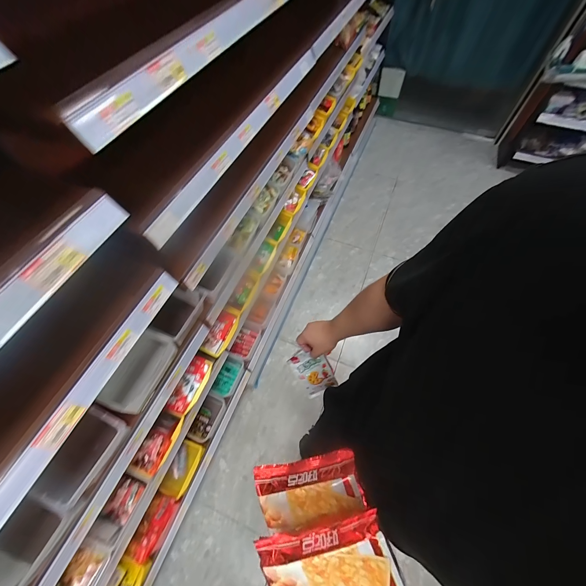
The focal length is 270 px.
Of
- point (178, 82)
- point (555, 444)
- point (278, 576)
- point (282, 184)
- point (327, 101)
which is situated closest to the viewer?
point (278, 576)

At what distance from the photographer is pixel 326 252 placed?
5.802ft

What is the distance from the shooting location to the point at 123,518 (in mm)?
749

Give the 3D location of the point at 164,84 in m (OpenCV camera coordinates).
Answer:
(-0.201, -0.327, 0.421)

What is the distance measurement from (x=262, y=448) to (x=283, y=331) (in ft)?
1.869

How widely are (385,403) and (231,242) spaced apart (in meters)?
0.655

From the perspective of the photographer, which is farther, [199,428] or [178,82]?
[199,428]

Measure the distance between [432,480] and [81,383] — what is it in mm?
587

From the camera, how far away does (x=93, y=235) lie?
400 mm

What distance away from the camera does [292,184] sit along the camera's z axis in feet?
4.055

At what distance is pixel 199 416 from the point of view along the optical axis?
1125mm

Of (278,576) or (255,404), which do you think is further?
(255,404)

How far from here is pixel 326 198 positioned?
172.5 centimetres

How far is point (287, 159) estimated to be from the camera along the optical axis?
3.501 feet

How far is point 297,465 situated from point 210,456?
94.9 cm

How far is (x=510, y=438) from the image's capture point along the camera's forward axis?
37.7 centimetres

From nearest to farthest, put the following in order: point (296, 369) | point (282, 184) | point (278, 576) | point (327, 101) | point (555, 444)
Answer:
1. point (278, 576)
2. point (555, 444)
3. point (296, 369)
4. point (282, 184)
5. point (327, 101)

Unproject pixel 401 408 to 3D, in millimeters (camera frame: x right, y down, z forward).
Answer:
(175, 187, 434)

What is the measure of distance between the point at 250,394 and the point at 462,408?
1096mm

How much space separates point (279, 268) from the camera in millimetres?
1433

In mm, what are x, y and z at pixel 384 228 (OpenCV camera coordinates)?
(650, -462, 1909)

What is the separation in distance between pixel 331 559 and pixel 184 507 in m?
0.979

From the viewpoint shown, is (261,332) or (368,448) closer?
(368,448)
